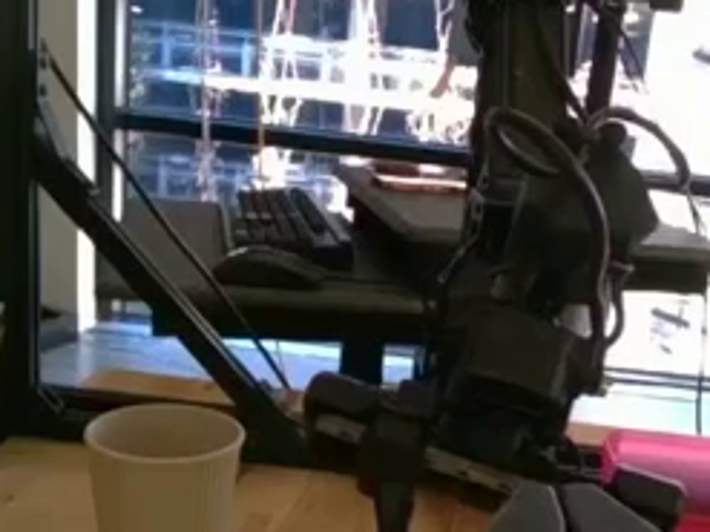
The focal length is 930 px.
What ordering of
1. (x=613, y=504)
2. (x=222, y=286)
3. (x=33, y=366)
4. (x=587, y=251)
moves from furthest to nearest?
(x=222, y=286) → (x=33, y=366) → (x=587, y=251) → (x=613, y=504)

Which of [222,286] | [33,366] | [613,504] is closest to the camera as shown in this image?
[613,504]

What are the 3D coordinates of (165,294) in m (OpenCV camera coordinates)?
(-0.141, 0.024, 0.741)

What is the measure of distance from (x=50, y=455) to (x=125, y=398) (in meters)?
0.090

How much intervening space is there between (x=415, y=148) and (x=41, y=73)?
2.875 meters

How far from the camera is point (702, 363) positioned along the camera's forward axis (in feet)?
10.921

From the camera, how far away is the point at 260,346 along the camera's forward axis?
96.8 centimetres

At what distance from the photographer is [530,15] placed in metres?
0.584

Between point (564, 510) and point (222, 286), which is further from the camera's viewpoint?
point (222, 286)

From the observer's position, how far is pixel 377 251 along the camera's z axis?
1180 millimetres

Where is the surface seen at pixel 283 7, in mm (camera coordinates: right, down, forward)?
(-241, -928, 3572)

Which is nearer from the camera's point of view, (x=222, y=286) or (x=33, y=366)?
(x=33, y=366)

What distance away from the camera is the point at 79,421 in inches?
29.99

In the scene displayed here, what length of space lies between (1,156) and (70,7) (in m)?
2.965

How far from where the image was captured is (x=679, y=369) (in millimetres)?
3363

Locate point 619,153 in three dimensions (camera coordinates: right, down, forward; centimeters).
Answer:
(12.9, -5.4, 45.0)

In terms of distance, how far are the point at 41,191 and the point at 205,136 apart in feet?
9.809

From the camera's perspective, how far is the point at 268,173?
367.1 centimetres

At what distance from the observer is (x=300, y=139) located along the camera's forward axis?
3617 mm

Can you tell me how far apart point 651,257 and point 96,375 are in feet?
2.097

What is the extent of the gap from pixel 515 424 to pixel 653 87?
3.279 metres

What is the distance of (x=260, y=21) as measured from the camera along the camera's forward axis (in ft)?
11.796
